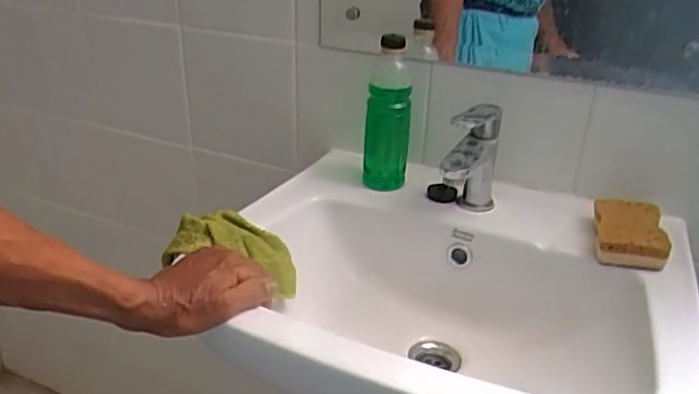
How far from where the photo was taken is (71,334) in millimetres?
1501

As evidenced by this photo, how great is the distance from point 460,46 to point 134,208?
2.470 ft

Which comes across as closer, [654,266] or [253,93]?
[654,266]

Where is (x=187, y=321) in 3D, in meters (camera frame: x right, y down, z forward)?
(-0.134, 0.103, 0.506)

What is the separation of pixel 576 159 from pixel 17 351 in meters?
1.434

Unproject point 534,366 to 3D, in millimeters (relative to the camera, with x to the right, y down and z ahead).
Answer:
(210, 192, 693)

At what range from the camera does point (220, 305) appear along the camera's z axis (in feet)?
1.676

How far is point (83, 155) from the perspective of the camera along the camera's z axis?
1.171 m

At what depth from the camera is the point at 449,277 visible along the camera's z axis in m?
0.751

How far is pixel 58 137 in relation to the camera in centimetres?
117.2

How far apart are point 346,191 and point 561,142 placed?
0.280m

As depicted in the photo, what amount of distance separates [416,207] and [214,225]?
0.885 feet

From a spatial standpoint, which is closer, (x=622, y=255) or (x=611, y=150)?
(x=622, y=255)

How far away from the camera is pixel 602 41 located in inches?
27.41

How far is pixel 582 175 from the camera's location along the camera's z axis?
774mm

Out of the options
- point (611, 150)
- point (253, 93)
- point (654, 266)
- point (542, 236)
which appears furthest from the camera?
point (253, 93)

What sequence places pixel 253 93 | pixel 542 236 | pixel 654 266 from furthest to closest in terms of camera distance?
1. pixel 253 93
2. pixel 542 236
3. pixel 654 266

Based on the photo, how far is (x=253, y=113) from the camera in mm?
1122

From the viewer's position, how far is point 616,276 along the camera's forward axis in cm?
64.5

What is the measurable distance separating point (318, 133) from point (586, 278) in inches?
23.80

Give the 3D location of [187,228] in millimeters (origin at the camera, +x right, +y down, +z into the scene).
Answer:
(-169, 32, 639)

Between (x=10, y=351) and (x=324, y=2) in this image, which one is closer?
(x=324, y=2)

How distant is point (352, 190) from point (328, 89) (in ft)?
0.844
